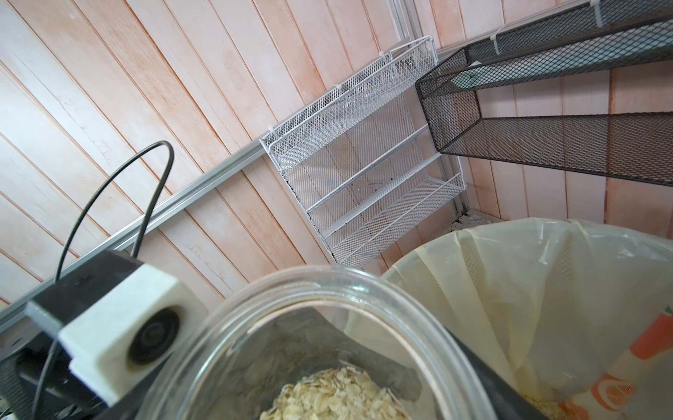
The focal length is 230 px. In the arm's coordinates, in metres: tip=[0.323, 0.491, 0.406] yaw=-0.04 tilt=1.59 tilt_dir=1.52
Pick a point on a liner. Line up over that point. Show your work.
Liner: at (528, 308)
Spot straight below the gripper: (324, 341)
Offset right in the image ≈ 0.132 m
Offset up in the image ≈ 0.112 m
Image right, in the arm's axes = (cos(yaw), sin(yaw)) = (cos(-0.04), sin(-0.04)) = (0.999, -0.040)
Image up, in the arm's axes = (-sin(yaw), cos(yaw)) = (0.040, 0.999)
Move = offset right × image right + offset up × image up = 0.132 × (0.999, -0.040) + 0.112 × (0.040, 0.999) = (0.136, 0.107) m
New position = tip + move = (0.323, 0.491) + (0.136, 0.107) = (0.459, 0.598) m
Length of the move = √(0.136² + 0.107²) = 0.173 m
Already lined up (within 0.02 m)? 0.173 ≥ 0.02, so no
